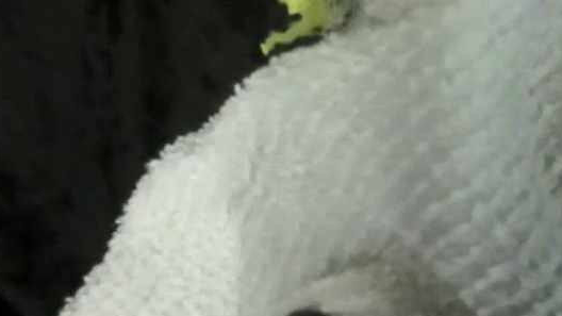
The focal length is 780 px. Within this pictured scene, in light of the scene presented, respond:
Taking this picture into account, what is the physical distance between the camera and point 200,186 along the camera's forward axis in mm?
163

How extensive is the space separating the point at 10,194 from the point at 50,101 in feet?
0.094

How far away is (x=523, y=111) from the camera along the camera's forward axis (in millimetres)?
131

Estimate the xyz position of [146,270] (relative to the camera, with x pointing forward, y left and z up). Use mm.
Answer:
(172, 29, -25)

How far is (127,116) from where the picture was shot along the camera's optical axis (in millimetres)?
204

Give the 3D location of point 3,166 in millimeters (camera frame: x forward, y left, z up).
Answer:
(215, 71, -3)

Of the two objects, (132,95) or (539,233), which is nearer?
(539,233)

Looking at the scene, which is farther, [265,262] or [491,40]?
[265,262]

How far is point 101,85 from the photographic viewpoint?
7.99 inches

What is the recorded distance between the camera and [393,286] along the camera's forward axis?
0.445ft

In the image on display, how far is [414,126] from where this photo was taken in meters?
0.132

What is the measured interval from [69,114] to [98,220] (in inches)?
1.13

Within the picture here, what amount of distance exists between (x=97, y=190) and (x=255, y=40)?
0.195ft

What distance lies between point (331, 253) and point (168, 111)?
0.075 meters

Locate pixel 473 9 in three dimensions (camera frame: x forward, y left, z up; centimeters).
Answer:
(13.2, -3.2, 2.5)

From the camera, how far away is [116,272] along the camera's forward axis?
17.8cm

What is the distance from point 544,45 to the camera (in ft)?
0.434

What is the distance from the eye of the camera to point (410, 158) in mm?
133

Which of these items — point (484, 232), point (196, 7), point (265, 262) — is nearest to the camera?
point (484, 232)

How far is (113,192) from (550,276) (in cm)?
12.2

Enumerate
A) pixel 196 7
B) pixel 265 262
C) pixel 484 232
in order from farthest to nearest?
pixel 196 7 → pixel 265 262 → pixel 484 232

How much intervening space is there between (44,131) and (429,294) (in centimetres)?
11.9

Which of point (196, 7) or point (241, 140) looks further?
point (196, 7)
